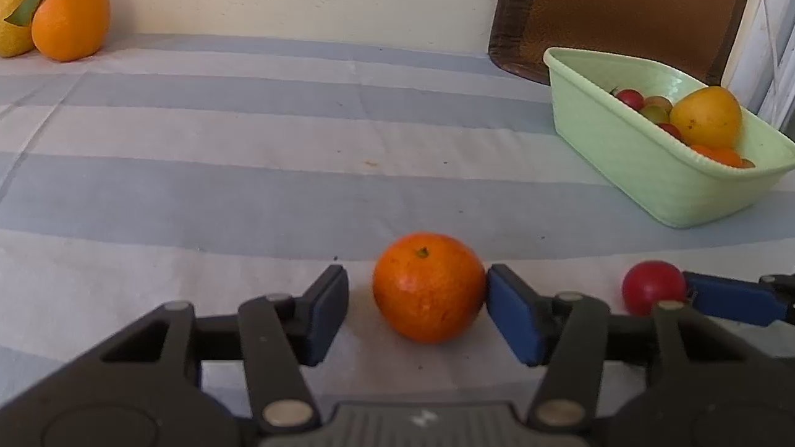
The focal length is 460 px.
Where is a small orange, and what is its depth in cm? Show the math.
Position in the image: (428, 283)
Endpoints: (386, 250), (471, 321)
Apparent span = sqrt((471 - 386)**2 + (321 - 250)**2) = 111 px
True span ~ 3.7 cm
Depth = focal length * true span / apparent span = 460 * 3.7 / 111 = 15.3 cm
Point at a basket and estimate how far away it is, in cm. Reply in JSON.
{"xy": [678, 185], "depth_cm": 22.3}
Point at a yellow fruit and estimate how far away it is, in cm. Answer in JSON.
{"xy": [709, 115], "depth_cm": 29.1}
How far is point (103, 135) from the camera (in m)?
0.222
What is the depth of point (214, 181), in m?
0.209
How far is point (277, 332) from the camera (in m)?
0.086
